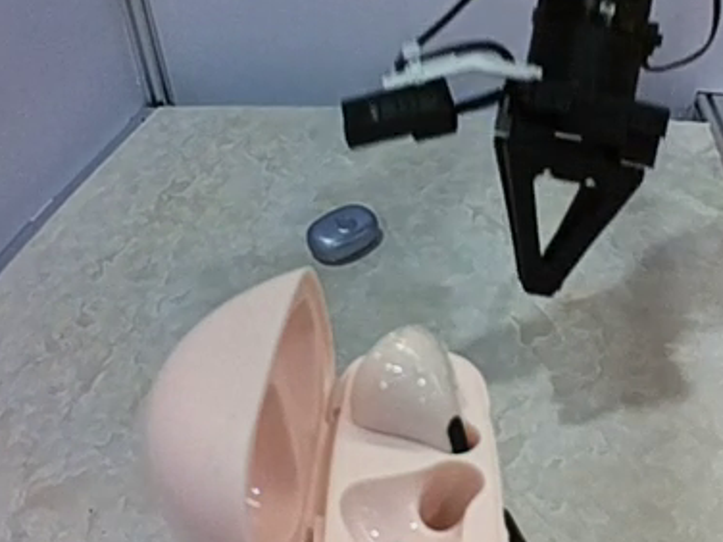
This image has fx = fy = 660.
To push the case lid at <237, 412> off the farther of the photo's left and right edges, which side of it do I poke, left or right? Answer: Left
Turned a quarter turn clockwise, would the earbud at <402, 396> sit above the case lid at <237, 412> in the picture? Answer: No
